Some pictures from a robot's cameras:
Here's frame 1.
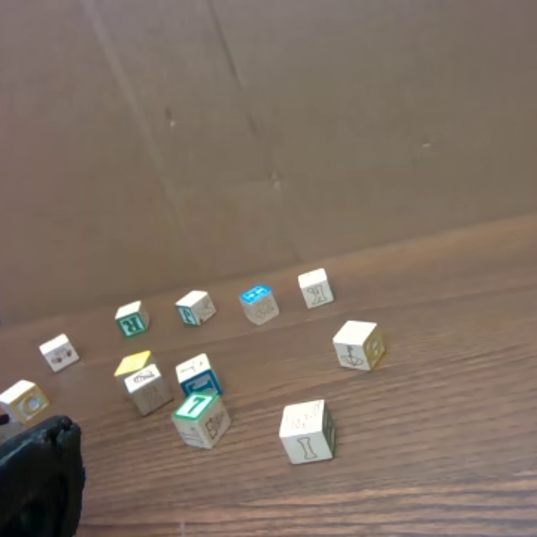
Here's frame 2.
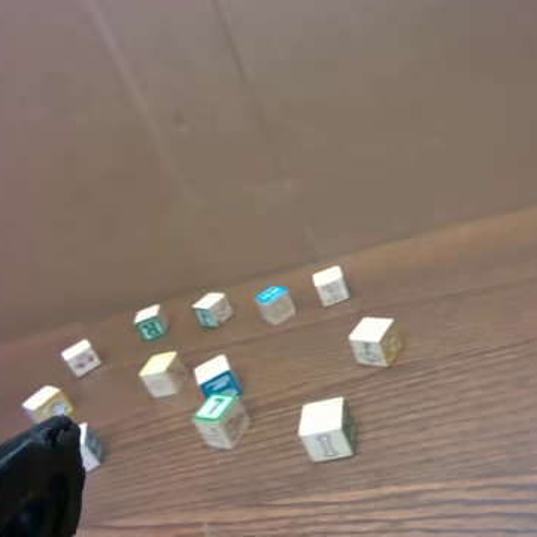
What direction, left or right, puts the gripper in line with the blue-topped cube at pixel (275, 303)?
Left.
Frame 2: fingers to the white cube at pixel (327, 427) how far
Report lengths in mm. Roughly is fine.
243 millimeters.
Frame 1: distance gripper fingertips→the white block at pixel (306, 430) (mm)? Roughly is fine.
244 millimeters.
